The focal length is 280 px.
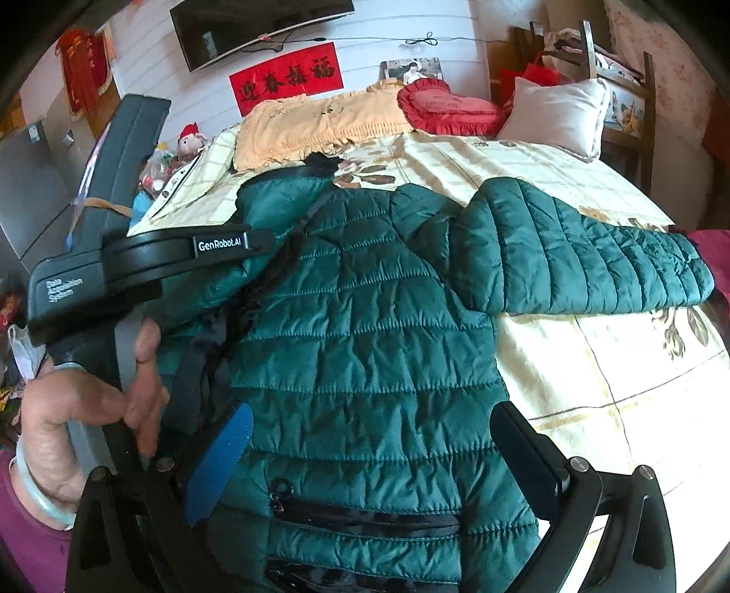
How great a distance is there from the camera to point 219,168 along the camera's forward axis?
0.838 metres

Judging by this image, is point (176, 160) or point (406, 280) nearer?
point (406, 280)

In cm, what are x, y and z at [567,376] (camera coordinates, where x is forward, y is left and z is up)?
(17.8, -15.8, -4.1)

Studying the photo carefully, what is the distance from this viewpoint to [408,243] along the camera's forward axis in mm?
258

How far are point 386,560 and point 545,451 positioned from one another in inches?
4.31

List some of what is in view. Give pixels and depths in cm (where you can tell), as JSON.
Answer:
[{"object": "wooden chair", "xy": [648, 114]}, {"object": "dark green quilted jacket", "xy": [365, 329], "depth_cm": 21.8}, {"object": "zip pocket", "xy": [365, 516], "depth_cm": 13.1}, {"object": "grey cabinet", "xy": [28, 183]}]

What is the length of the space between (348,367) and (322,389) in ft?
0.080

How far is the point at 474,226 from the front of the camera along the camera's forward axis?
0.721ft

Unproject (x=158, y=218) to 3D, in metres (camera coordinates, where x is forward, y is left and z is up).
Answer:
(0.671, 0.673, 0.337)

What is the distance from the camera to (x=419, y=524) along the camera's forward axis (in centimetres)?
12.4

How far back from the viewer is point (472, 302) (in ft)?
0.684

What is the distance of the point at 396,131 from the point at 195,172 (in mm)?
773

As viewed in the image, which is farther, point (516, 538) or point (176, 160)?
point (176, 160)

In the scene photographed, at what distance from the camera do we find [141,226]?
2.089 feet

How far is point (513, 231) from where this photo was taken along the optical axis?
0.212 metres

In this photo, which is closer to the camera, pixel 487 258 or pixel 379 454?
pixel 379 454

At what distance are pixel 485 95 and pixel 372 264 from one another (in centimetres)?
124.0

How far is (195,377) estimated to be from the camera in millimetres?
210
